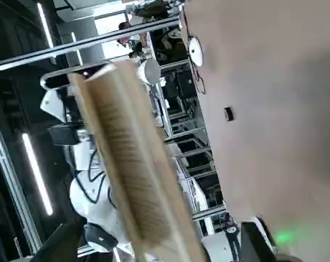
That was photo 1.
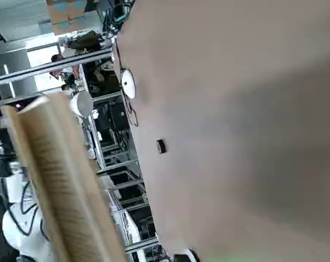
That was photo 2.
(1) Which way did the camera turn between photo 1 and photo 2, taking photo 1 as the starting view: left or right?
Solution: right
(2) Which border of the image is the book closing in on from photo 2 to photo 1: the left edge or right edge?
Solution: right edge
